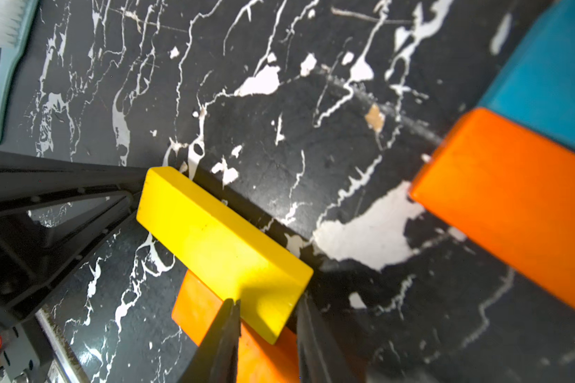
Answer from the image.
Is the pale teal brush at column 11, row 35 beyond where the jaws end up after a 300mm advance along their pointing direction?
A) No
B) Yes
-> A)
hmm, the pale teal brush at column 11, row 35... left of my hand or right?
A) left
B) right
-> A)
what's the forward distance to the yellow block at column 222, row 250 from the fingertips along the gripper's axis
[millimetres]
-> 7mm.
